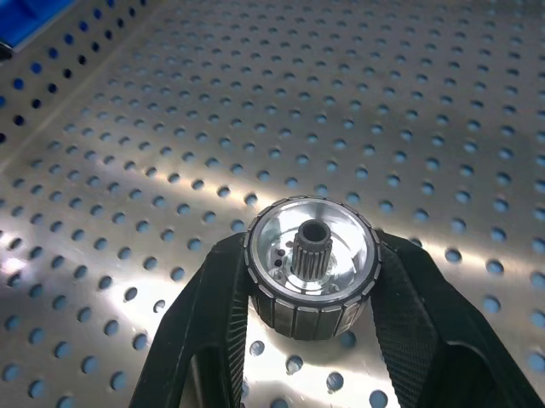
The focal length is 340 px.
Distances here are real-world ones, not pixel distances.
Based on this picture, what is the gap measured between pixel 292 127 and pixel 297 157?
0.075ft

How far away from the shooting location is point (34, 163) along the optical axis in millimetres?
210

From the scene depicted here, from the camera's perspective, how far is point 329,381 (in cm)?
13.1

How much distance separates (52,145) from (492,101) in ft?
0.888

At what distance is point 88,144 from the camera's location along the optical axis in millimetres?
214

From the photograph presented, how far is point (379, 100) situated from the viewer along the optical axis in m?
0.203

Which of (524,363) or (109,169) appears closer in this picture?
(524,363)

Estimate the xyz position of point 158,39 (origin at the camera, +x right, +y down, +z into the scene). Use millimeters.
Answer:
(-90, -130, 266)

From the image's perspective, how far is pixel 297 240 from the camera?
81 millimetres

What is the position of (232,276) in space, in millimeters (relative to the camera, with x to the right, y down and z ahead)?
(-8, 16, 74)

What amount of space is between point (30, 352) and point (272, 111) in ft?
0.577

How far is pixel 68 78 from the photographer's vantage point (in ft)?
0.765

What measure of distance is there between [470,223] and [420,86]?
9.5cm

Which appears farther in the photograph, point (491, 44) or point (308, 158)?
point (491, 44)

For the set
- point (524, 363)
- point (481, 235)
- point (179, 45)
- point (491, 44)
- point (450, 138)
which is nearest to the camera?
point (524, 363)

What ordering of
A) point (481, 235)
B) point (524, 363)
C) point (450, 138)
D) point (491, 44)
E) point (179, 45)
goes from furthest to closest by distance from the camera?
point (179, 45) → point (491, 44) → point (450, 138) → point (481, 235) → point (524, 363)

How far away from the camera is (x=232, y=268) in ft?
0.252

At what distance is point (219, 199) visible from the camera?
0.590 feet

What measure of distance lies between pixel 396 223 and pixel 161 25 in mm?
244

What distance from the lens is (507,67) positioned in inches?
8.05

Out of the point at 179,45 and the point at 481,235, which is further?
the point at 179,45

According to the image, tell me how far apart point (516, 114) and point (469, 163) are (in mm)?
46

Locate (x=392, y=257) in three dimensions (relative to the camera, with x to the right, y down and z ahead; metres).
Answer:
(0.029, 0.013, 0.081)
